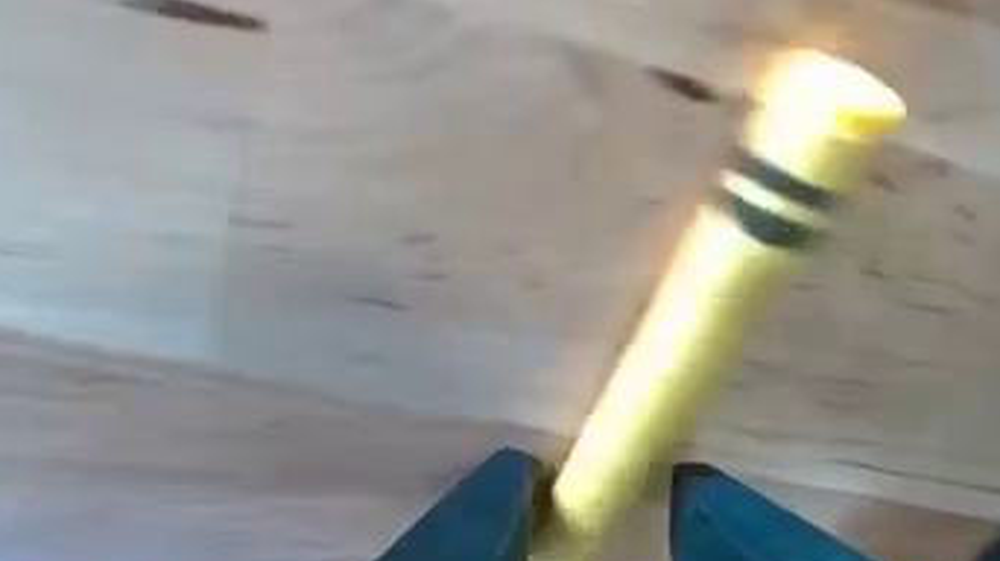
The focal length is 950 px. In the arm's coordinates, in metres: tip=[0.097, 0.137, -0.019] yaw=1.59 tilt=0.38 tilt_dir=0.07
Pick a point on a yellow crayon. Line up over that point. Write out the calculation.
Yellow crayon: at (831, 112)
Spot straight below the gripper: (617, 496)
Error right in the picture: about 0.014 m
Error up in the picture: about 0.051 m
Picture right, in the arm's axes = (cos(yaw), sin(yaw)) = (cos(1.59), sin(1.59)) = (-0.019, 1.000)
Picture up, in the arm's axes = (-sin(yaw), cos(yaw)) = (-1.000, -0.019)
Move = error right * picture right + error up * picture up = 0.014 * (-0.019, 1.000) + 0.051 * (-1.000, -0.019) = (-0.051, 0.013) m
New position = tip + move = (0.097, 0.137) + (-0.051, 0.013) = (0.046, 0.150) m
Length of the move = sqrt((-0.051)^2 + 0.013^2) = 0.053 m
Lined up already (within 0.02 m)? 0.053 >= 0.02, so no
